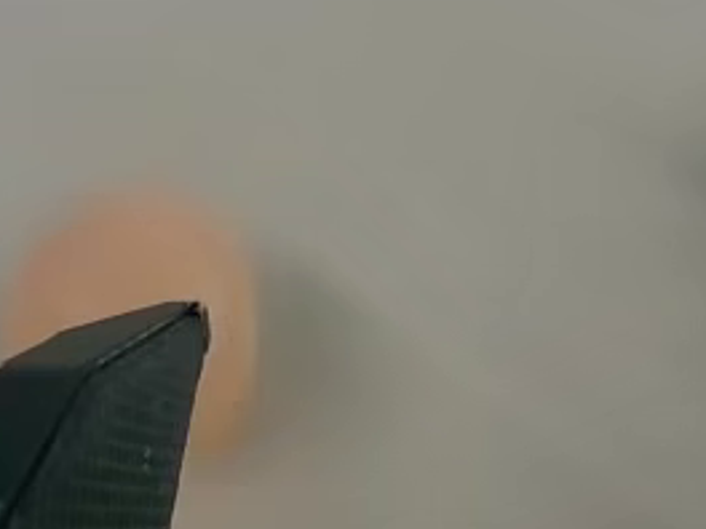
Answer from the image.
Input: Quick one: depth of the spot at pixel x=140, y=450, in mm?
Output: About 86 mm
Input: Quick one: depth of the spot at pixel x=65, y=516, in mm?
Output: About 72 mm
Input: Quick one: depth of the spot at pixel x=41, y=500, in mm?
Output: About 69 mm
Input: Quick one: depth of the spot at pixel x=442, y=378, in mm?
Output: About 193 mm
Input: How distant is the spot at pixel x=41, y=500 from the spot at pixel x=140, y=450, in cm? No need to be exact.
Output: About 2 cm
